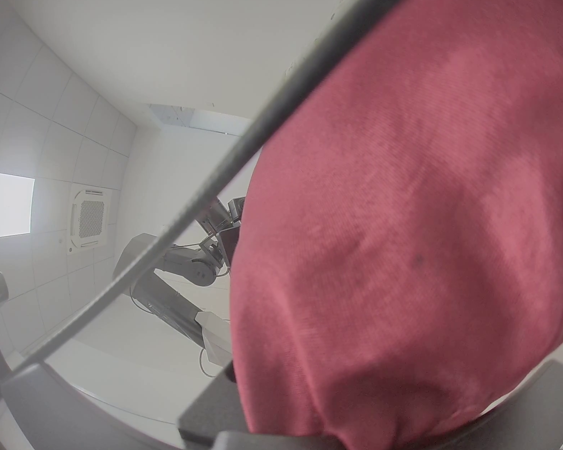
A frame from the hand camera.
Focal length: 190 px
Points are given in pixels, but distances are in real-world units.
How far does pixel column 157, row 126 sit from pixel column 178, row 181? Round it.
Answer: Straight line: 1.1 m.
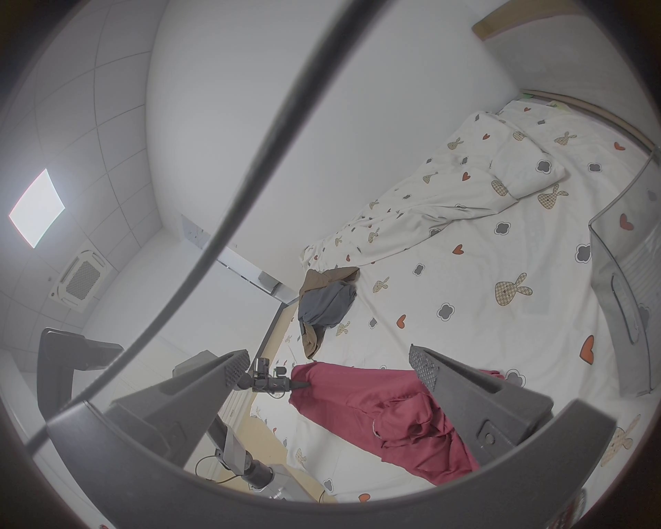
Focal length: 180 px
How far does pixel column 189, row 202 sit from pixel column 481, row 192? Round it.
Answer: Straight line: 2.7 m.
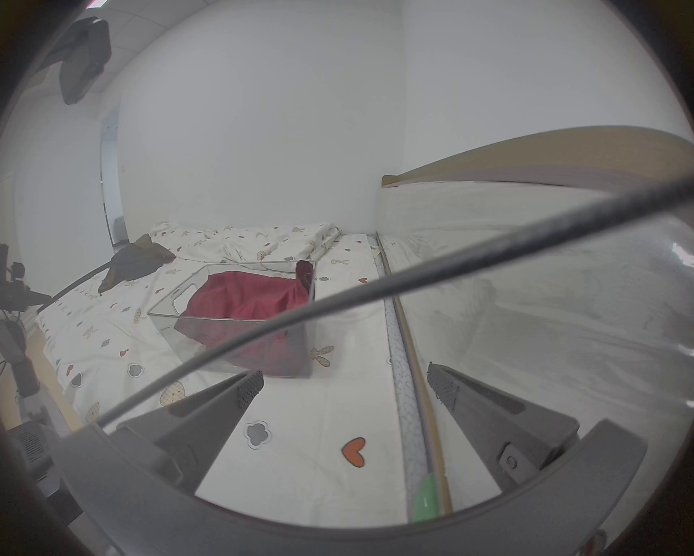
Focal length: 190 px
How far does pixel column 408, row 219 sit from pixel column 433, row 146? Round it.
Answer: Straight line: 0.4 m.
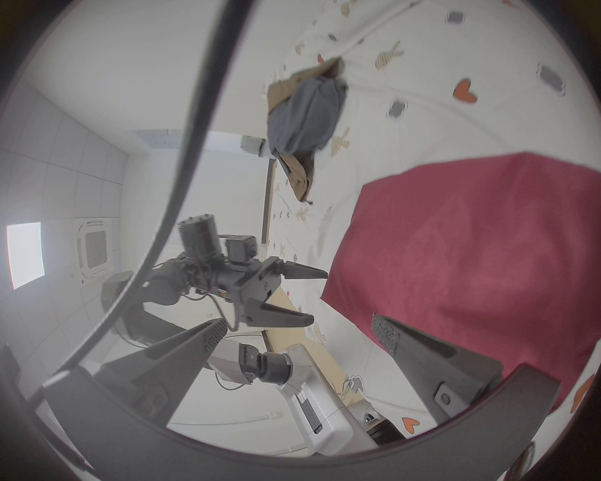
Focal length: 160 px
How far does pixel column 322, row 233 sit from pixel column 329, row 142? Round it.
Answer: Straight line: 0.3 m.
